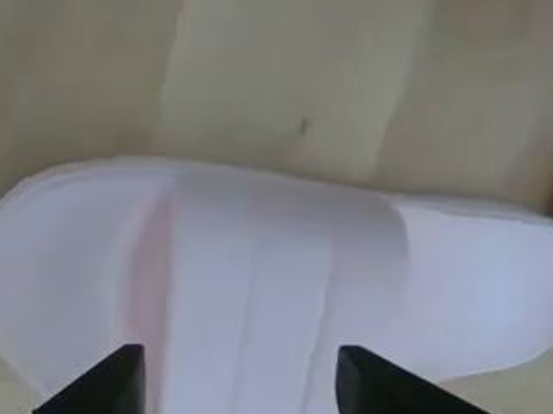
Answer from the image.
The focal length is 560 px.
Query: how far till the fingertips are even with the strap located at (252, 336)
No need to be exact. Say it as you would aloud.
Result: Five centimetres.
